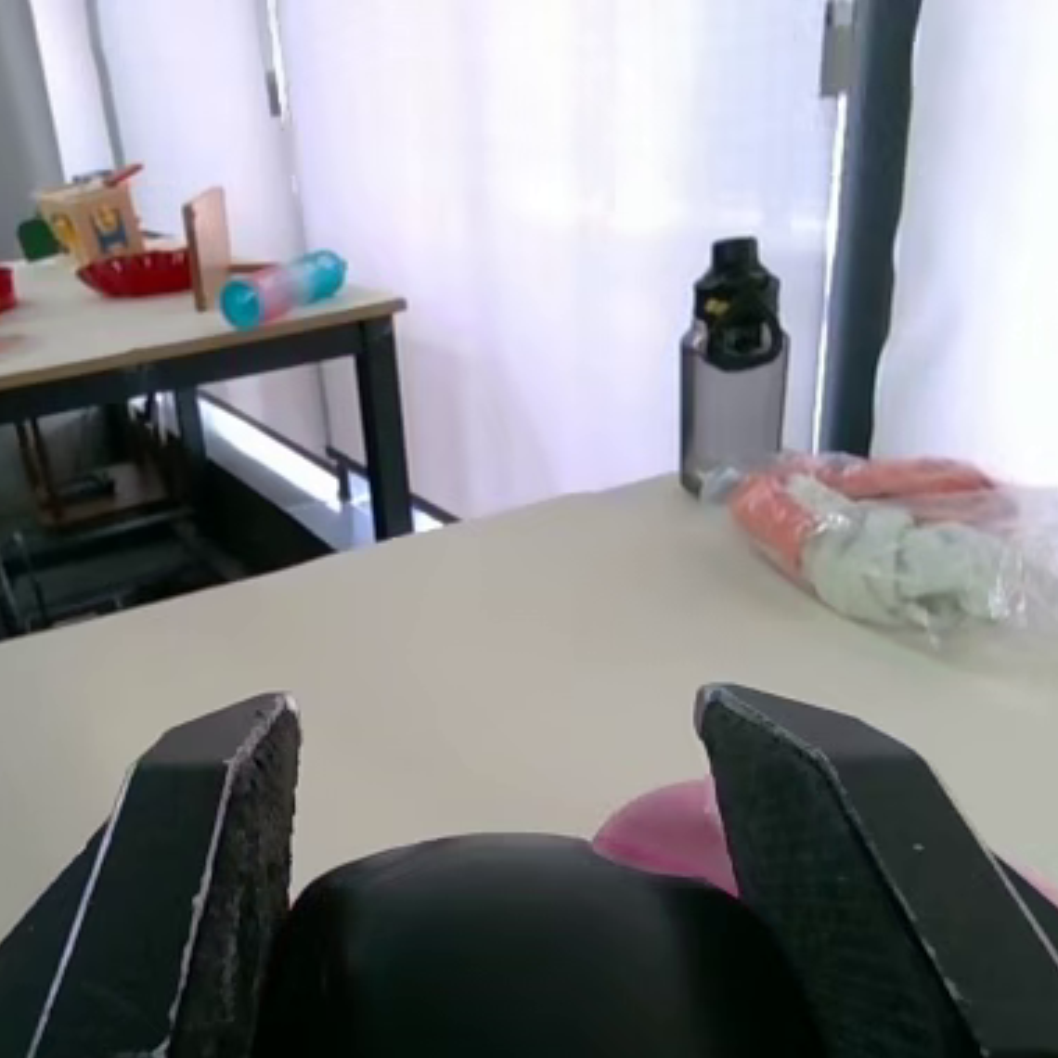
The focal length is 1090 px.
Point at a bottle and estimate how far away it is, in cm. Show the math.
Pixel: (736, 346)
Edges: (735, 238), (735, 466)
Size in the image = 466 - 238 = 228 px
Physical size ≈ 18.5 cm
Depth = focal length × physical size / size in the image = 1090 × 18.5 / 228 = 88.4 cm
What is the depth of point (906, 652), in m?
0.687
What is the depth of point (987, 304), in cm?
94.1
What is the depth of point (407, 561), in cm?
90.3
